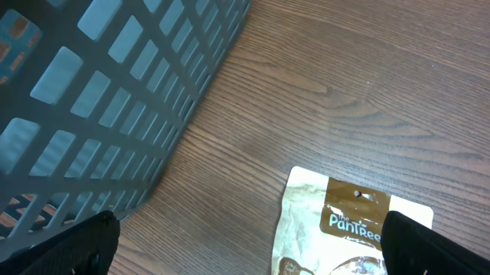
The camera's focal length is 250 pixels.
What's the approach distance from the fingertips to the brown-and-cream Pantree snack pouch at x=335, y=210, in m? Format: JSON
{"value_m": 0.134}
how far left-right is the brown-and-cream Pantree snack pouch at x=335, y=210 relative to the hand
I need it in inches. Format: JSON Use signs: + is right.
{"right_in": 3.8}
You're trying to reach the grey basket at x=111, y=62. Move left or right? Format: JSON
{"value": "left"}
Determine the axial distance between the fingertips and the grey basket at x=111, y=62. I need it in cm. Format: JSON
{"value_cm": 7.3}
